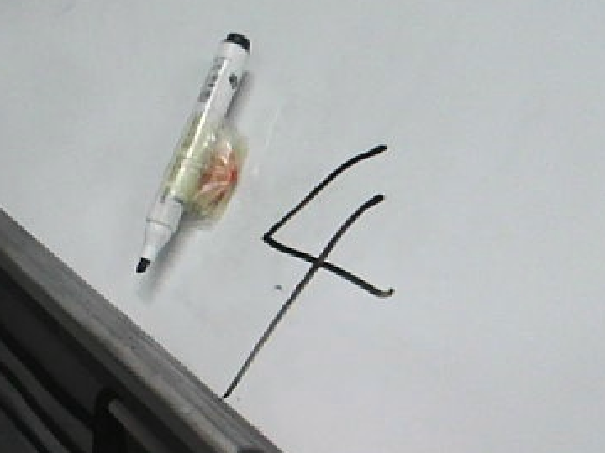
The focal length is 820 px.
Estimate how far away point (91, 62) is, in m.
0.499
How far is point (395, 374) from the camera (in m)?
0.323
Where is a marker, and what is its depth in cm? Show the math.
Position in the image: (184, 171)
Edges: (141, 272), (242, 35)
Apparent size = √((242 − 141)² + (272 − 35)²) = 258 px
Physical size ≈ 12.7 cm
Distance = focal length × physical size ÷ apparent size = 820 × 12.7 ÷ 258 = 40.4 cm
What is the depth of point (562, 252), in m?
0.306
